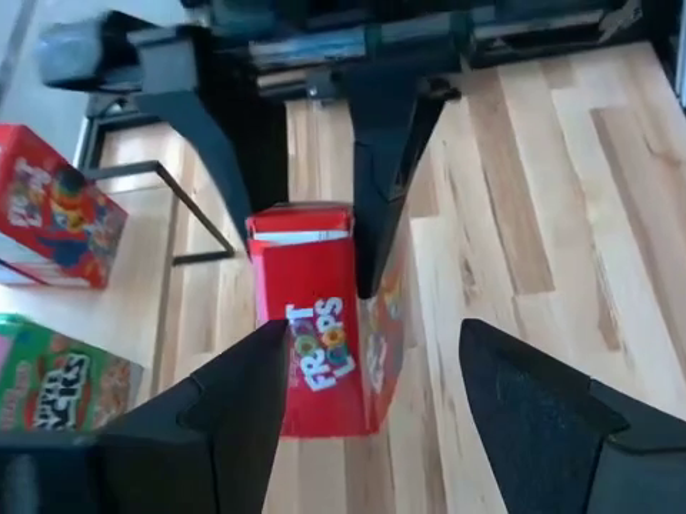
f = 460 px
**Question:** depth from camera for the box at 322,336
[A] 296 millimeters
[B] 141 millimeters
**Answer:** B

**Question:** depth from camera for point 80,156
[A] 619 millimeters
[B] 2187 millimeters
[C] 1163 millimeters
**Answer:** A

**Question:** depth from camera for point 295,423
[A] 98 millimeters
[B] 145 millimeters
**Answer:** B

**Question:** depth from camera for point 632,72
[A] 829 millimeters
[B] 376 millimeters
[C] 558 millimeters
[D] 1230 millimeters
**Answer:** C

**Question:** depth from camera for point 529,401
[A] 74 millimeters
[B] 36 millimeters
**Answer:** A

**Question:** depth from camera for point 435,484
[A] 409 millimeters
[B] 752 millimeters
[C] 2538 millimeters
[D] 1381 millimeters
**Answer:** A

